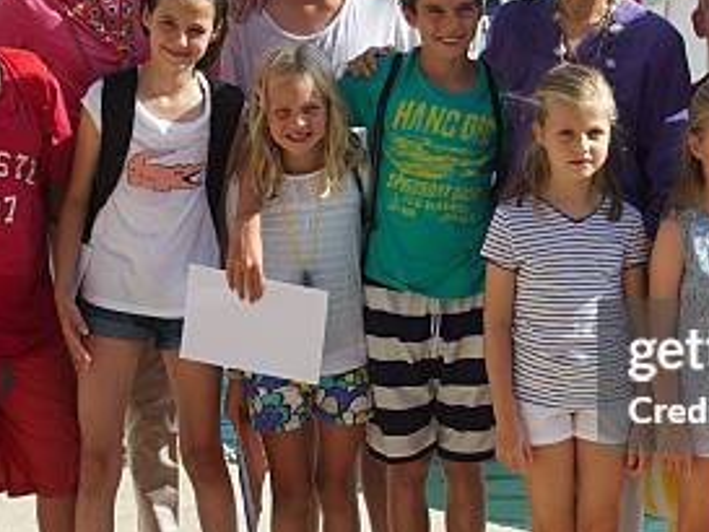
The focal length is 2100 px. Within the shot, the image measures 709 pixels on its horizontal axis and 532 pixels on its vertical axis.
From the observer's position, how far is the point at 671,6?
11.1 m

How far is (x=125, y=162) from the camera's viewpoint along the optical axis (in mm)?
4834

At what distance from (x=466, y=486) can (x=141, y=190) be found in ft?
3.31

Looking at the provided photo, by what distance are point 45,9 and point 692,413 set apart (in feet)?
6.09

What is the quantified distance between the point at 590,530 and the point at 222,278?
1.00 m

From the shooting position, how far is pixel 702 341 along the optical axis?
4489 mm

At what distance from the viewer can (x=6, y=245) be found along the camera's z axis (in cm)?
481

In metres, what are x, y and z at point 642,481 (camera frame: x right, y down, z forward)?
(0.67, 0.50, 4.89)

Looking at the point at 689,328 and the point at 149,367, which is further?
the point at 149,367

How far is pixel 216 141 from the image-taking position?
4.89 metres

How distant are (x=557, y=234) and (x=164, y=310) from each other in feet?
3.14

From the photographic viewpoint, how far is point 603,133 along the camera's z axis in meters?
4.47

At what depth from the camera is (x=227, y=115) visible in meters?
4.91

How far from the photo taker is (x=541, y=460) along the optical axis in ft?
15.0

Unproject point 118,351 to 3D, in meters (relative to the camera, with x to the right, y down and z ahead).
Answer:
(-0.54, 0.20, 4.88)

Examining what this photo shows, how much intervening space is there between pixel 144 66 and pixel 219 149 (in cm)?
27

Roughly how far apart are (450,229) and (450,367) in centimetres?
31

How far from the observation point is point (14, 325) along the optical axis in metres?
4.86

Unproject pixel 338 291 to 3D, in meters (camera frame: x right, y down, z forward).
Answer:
(-0.04, 0.06, 4.82)
